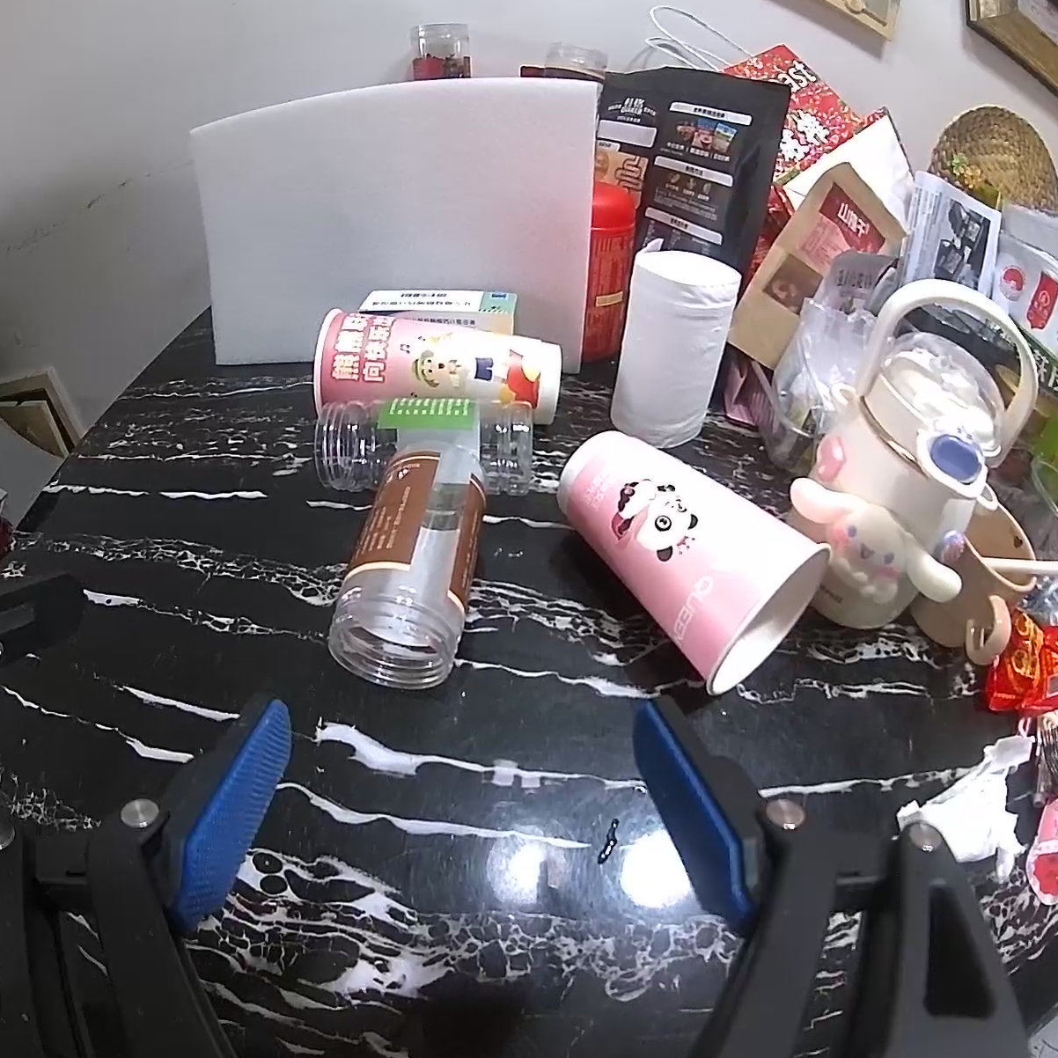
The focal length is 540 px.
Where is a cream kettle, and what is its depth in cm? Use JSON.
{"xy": [906, 457], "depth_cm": 18.5}
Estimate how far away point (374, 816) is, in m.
0.222
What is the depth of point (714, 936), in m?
0.173
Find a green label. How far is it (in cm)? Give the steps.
Position in the image: (402, 413)
Edges: (379, 412), (476, 415)
Apparent span = √((476 - 379)² + (415 - 412)²) = 97 px
Real span ≈ 5.8 cm
Distance from the camera = focal length · real span / apparent span = 540 · 5.8 / 97 = 32.3 cm
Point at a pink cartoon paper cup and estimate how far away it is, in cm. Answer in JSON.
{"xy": [720, 571], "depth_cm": 21.3}
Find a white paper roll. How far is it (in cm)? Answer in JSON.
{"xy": [681, 293], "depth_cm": 28.7}
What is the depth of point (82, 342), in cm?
72.9
